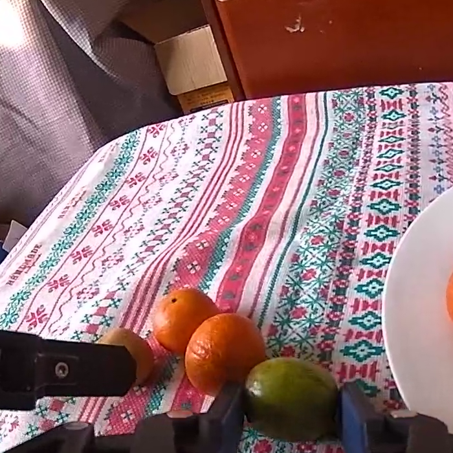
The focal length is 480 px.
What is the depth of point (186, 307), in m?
0.20
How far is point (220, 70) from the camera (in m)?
0.50
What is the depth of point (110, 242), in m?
0.30
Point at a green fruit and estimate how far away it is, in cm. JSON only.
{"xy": [289, 395], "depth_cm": 13.8}
